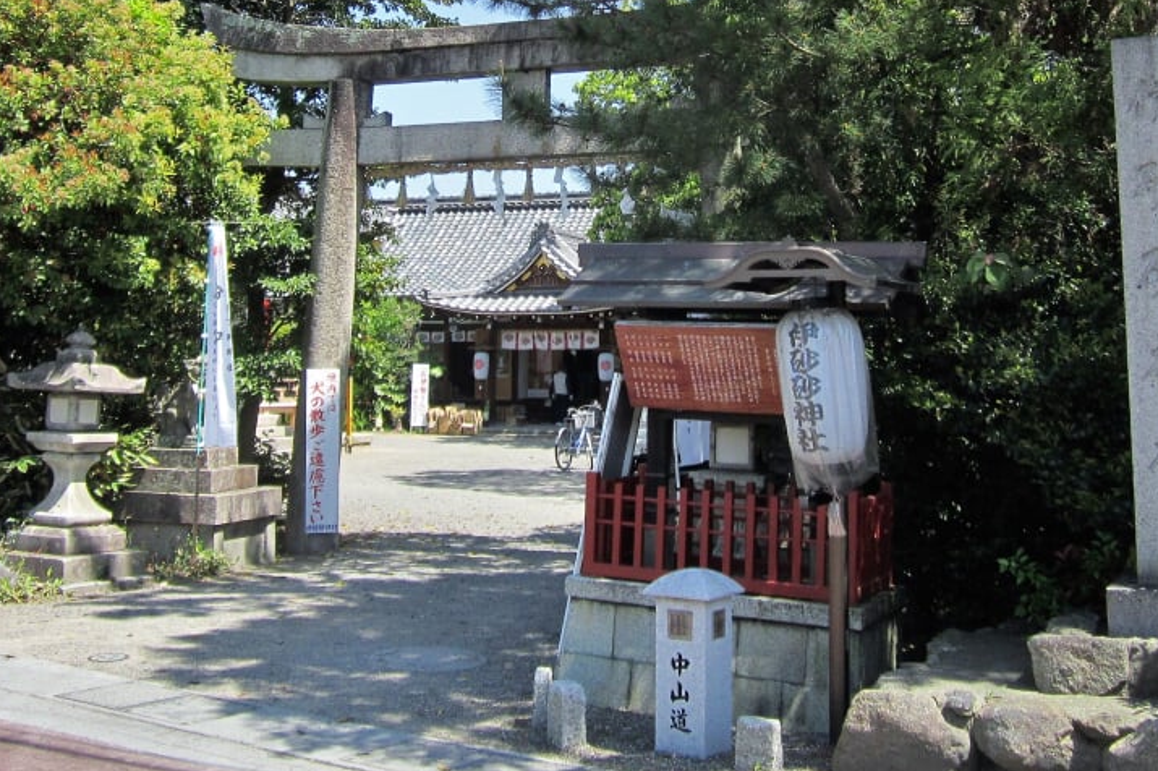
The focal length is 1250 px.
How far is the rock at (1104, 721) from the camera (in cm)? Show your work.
Opposite edges: (1069, 713), (1151, 713)
True span: about 38.5 cm
Apparent span = 1151 - 1069 = 82 px
Depth = focal length * true span / apparent span = 1250 * 38.5 / 82 = 586.9 cm
